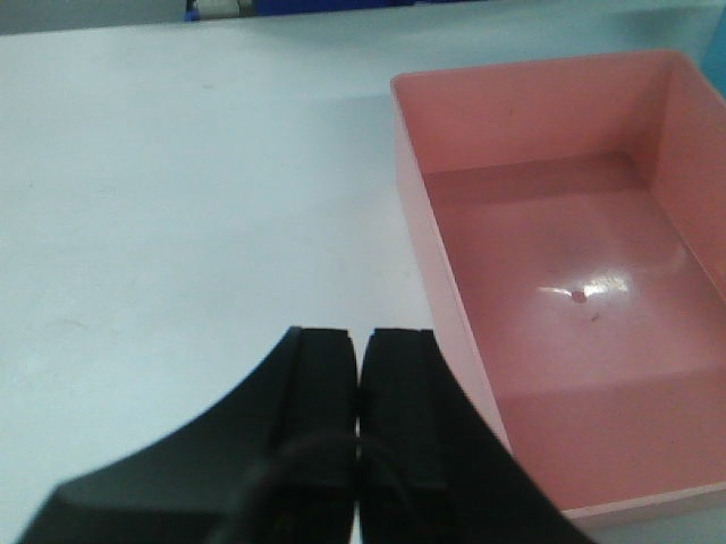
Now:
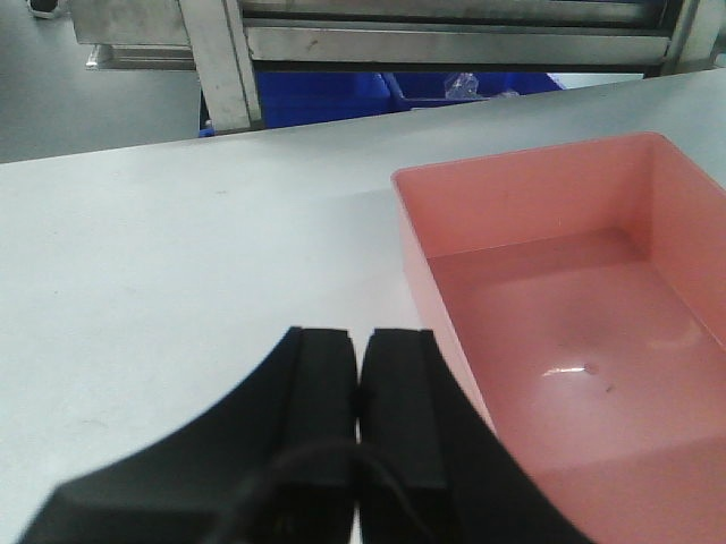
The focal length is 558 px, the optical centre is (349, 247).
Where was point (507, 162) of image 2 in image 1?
[518, 74]
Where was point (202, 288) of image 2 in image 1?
[185, 191]
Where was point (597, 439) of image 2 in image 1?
[577, 365]
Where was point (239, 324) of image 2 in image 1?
[224, 232]
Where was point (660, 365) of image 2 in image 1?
[648, 296]
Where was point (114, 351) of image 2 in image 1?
[92, 252]
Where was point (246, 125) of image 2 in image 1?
[235, 10]
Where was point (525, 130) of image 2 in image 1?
[538, 38]
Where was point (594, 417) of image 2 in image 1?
[577, 344]
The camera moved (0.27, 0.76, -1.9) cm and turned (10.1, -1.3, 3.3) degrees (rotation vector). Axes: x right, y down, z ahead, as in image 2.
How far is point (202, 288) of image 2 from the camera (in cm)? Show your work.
Match in image 1: (185, 191)
Lens distortion: small
With the camera's turn undone = (185, 191) rotated by (-10.1, 1.3, -3.3) degrees = (199, 299)
Parallax in y = 299 - 288 = 11 px
Pixels from centre = 299 - 247 = 52 px
Depth = (focal length * move down - pixels from centre * move ahead) / parallax = (558 * 0.76 - 52 * (-1.9)) / 11 = (424.08 - (-98.8)) / 11 = 522.88 / 11 = 47.5 cm
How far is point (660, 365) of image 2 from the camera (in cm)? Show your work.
Match in image 1: (648, 296)
Lens distortion: small
With the camera's turn undone = (648, 296) rotated by (-10.1, 1.3, -3.3) degrees = (679, 380)
Parallax in x = 679 - 660 = 19 px
Pixels from centre = 679 - 349 = 330 px
Depth = (focal length * move right - pixels from centre * move ahead) / parallax = (558 * 0.27 - 330 * (-1.9)) / 19 = (150.66 - (-627)) / 19 = 777.66 / 19 = 40.9 cm
